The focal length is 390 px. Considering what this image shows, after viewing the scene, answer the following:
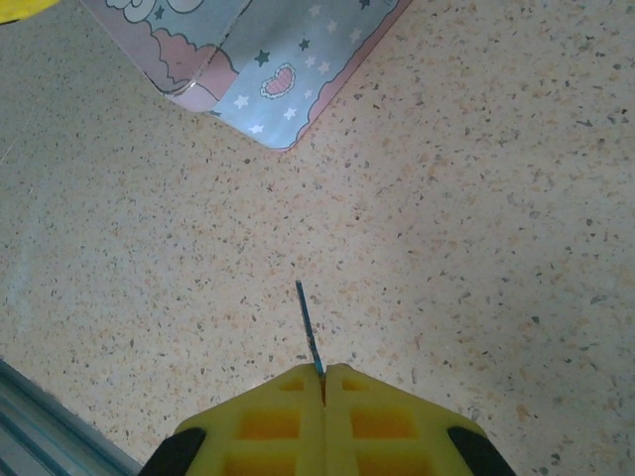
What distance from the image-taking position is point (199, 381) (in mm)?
216

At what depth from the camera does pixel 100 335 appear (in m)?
0.26

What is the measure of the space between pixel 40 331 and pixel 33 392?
0.147 feet

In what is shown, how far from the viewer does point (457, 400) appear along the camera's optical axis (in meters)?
0.15

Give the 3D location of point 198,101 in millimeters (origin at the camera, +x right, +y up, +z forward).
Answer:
(-46, 54, 148)

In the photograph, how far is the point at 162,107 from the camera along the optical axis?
0.854 feet

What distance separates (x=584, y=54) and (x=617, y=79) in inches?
0.63

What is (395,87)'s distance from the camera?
18.3 cm

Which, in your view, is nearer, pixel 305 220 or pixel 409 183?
pixel 409 183

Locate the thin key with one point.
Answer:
[306, 318]

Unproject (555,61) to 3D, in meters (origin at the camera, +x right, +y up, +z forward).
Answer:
(0.094, 0.071, 0.152)

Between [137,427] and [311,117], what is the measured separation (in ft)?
0.69

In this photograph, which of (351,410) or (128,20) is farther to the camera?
(128,20)

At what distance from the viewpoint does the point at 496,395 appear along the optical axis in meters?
0.15

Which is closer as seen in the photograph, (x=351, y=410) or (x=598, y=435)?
(x=351, y=410)

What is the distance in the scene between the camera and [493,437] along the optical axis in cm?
14.6

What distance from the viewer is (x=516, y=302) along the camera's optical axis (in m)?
0.15

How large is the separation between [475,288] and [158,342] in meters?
0.18
